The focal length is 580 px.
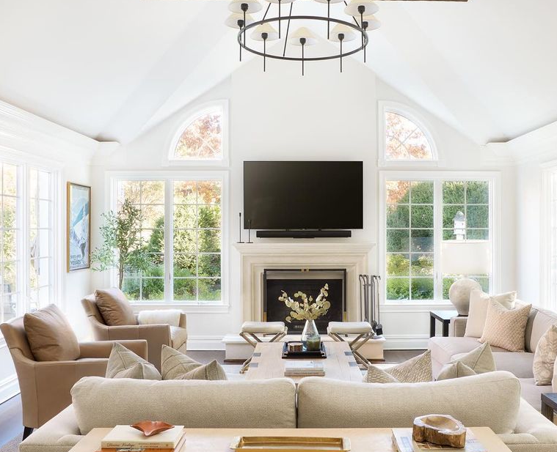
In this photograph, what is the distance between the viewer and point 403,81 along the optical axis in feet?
22.1

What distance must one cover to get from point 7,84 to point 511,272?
231 inches

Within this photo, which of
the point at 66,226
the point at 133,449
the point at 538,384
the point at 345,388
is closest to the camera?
the point at 133,449

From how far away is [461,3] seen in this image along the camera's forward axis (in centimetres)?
480

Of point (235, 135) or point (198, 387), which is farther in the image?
point (235, 135)

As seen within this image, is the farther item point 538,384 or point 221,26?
point 221,26

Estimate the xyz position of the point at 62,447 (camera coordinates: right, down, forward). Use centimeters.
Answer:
(-79, 82, 214)

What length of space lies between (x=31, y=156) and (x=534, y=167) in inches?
213

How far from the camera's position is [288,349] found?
15.7 feet

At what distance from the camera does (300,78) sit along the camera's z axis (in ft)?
23.9

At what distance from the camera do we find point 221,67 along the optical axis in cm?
687

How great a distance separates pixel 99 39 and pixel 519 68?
368 centimetres

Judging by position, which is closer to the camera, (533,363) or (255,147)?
(533,363)

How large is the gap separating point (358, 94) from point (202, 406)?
569 cm

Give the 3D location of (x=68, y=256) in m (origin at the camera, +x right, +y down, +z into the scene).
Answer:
(-2.32, 0.35, 6.56)

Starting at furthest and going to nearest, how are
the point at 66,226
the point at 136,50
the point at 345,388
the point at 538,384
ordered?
the point at 66,226, the point at 136,50, the point at 538,384, the point at 345,388

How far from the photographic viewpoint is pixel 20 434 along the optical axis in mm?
4293

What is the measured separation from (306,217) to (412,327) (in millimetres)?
1934

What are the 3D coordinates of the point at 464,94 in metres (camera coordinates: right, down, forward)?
(2.02, -1.43, 6.22)

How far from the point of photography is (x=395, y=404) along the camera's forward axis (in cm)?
217

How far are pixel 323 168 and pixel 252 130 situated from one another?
1028 millimetres

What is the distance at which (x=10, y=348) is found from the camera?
3.97m

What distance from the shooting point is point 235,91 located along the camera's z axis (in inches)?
287
